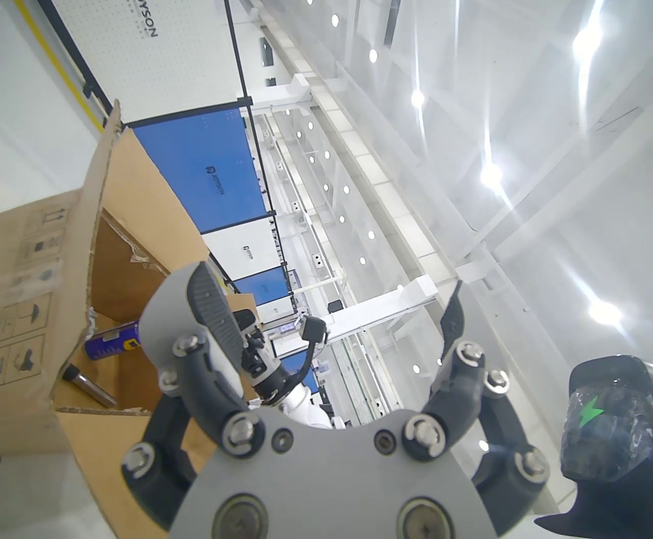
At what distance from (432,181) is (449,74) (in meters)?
1.767

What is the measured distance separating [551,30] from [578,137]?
131.5 centimetres

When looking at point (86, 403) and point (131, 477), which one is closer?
point (131, 477)

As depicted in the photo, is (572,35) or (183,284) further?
(572,35)

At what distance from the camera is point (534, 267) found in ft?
11.995

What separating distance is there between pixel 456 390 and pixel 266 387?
34.5cm

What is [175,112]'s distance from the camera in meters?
1.919

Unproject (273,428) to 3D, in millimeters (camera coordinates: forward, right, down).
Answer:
(60, -15, 40)

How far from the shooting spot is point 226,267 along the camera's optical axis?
3954 millimetres

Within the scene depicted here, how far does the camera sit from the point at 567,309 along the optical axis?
3378 mm

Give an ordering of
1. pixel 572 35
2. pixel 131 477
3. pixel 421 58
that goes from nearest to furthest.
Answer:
pixel 131 477
pixel 572 35
pixel 421 58

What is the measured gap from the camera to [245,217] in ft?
10.422

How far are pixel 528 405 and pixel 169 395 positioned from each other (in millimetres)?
5618

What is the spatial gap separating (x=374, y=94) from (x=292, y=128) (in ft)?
12.355

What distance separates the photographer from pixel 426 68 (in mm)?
4122

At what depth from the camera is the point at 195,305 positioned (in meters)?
0.085

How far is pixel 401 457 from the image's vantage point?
0.055 meters

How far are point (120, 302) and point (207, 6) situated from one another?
2.127 meters

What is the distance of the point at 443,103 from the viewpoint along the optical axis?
4.116 m

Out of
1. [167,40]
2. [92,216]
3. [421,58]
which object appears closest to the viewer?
[92,216]

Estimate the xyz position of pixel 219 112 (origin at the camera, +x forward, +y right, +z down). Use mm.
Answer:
(2023, -978, -1341)

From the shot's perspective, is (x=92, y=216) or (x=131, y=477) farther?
(x=92, y=216)

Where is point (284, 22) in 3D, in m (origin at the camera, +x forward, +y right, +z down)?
(6.834, -1.460, -7.375)
